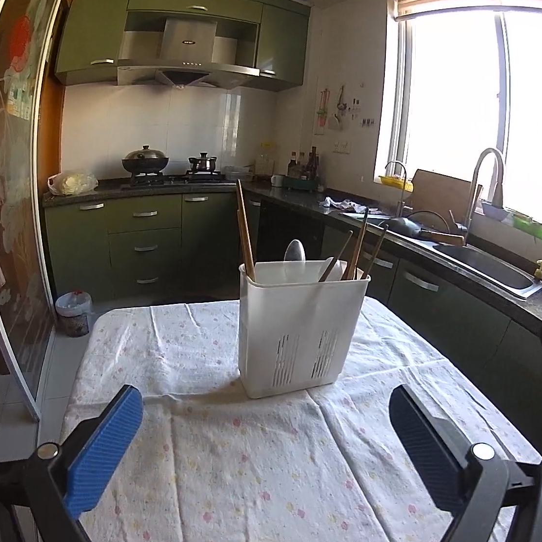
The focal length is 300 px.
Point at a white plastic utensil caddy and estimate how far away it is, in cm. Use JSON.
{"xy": [296, 323], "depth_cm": 32.6}
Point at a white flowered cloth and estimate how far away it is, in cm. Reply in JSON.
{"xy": [293, 504], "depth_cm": 24.1}
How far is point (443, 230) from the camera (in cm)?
113.3
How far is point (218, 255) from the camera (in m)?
2.048
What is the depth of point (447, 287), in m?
0.722
